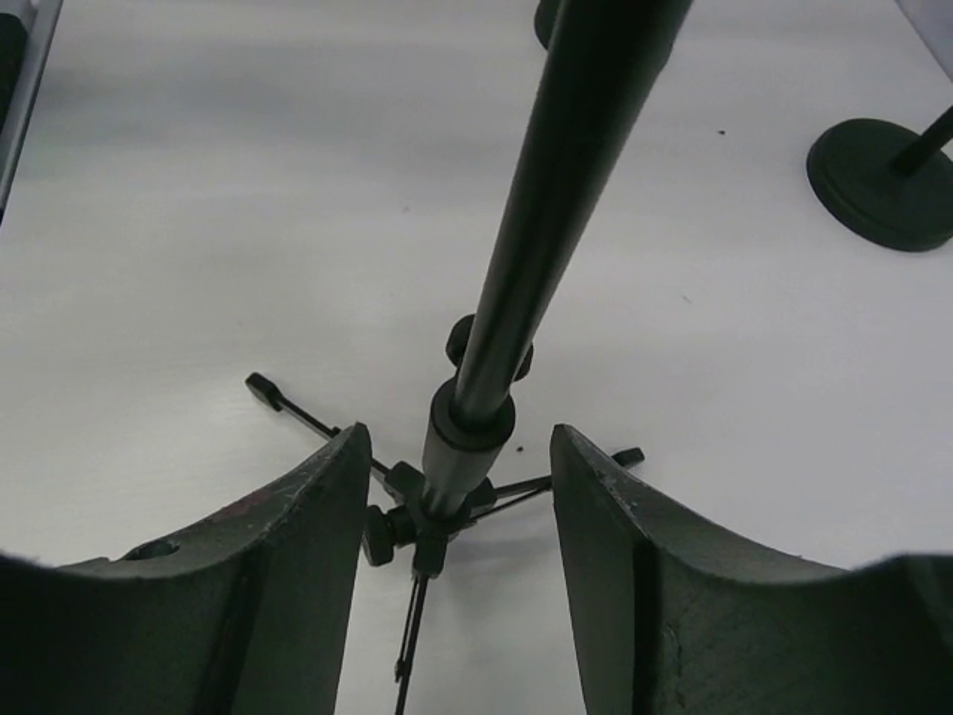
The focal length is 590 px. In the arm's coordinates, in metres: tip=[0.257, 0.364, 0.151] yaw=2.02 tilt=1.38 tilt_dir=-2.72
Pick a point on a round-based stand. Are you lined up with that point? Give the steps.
Round-based stand: at (901, 212)
Going straight down, the gripper lands at: (461, 441)
Offset right in the image ≈ 0.316 m
Offset up in the image ≈ 0.225 m
Image right, in the arm's axes = (cos(yaw), sin(yaw)) = (cos(2.02), sin(2.02)) = (-0.434, 0.901)
Image up, in the arm's axes = (-sin(yaw), cos(yaw)) = (-0.901, -0.434)
Move = offset right × image right + offset up × image up = 0.316 × (-0.434, 0.901) + 0.225 × (-0.901, -0.434) = (-0.340, 0.187) m
Goal = tip + move = (0.257, 0.364) + (-0.340, 0.187) = (-0.083, 0.551) m
Length of the move = √((-0.340)² + 0.187²) = 0.388 m
Lined up (within 0.02 m)? 0.388 ≥ 0.02, so no
